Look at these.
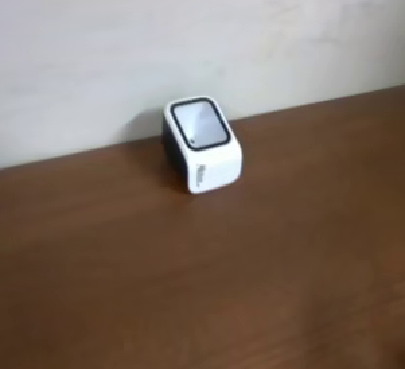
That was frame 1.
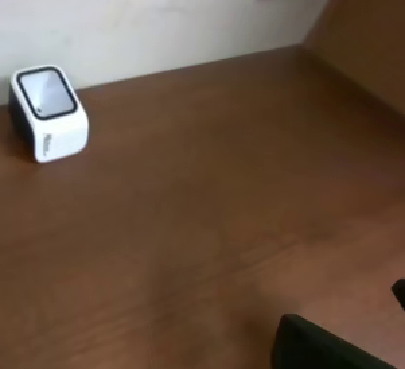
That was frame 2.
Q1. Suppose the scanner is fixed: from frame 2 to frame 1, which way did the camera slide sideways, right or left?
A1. left

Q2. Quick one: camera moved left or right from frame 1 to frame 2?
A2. right

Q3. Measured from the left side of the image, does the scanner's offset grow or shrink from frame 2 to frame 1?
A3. grow

